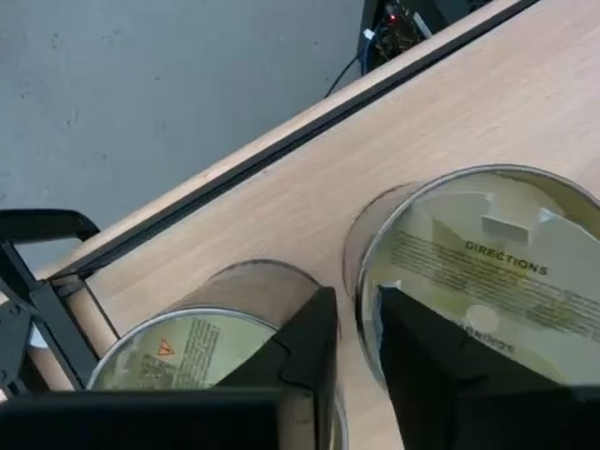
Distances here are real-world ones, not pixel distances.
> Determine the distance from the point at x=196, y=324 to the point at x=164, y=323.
About 0.010 m.
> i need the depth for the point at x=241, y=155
Approximately 0.330 m.
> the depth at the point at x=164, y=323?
Around 0.119 m.
